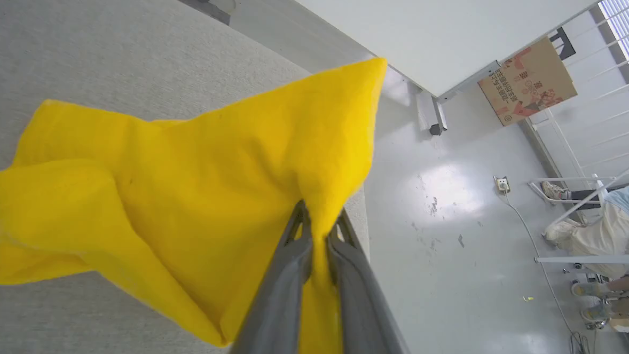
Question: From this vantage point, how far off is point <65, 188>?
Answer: 121 millimetres

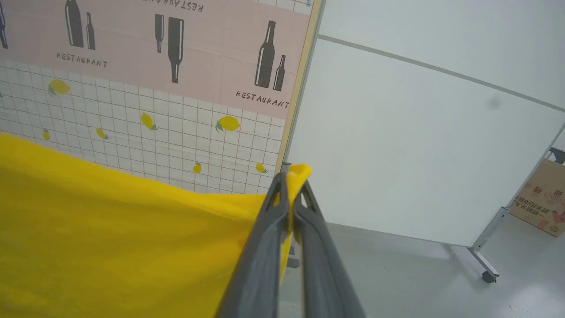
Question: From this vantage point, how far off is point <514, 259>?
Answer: 1296 millimetres

